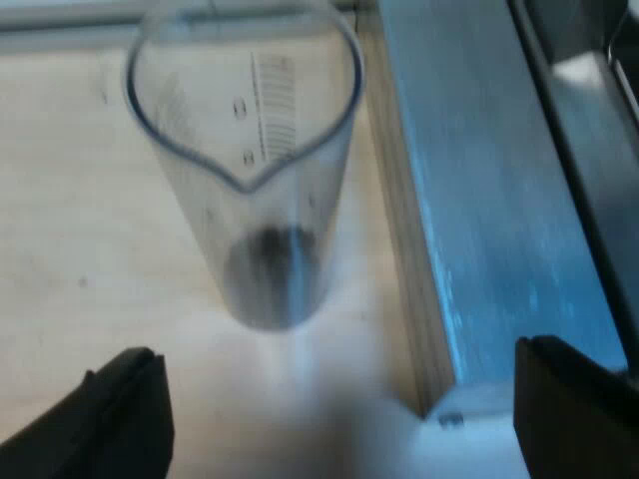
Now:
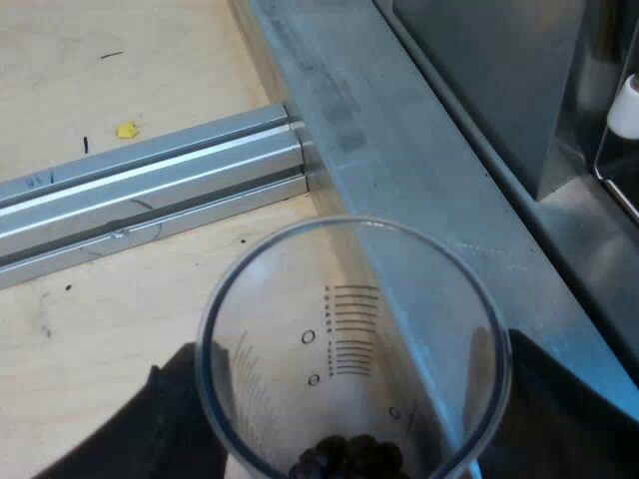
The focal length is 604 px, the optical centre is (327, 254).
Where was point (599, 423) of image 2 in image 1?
on the gripper
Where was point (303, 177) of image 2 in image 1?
[353, 15]
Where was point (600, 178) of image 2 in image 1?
[610, 57]
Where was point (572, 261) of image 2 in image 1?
[563, 121]
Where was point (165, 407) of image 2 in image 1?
on the gripper
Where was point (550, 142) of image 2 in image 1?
[576, 10]
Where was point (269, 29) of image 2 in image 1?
out of view
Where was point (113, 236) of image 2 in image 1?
[175, 26]
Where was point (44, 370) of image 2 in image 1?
[97, 125]
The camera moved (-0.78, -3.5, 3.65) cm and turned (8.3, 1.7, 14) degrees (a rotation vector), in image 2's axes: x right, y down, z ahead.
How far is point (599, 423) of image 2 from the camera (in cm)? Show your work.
Match in image 1: it moves with the camera, so can't triangulate
Depth by eye ≈ 8.3 cm
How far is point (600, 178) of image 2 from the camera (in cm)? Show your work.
Match in image 1: (610, 57)
Lens distortion: small
With the camera's turn undone = (610, 57) rotated by (-8.3, -1.7, -14) degrees = (535, 95)
Disparity in y = 95 - 178 = -83 px
Pixels from centre = 95 - 254 = -159 px
Depth = (focal length * move down - pixels from centre * move ahead) / disparity = (604 * (-3.5) - (-159) * 3.65) / (-83) = (-2114 - (-580.35)) / (-83) = -1533.65 / (-83) = 18.5 cm
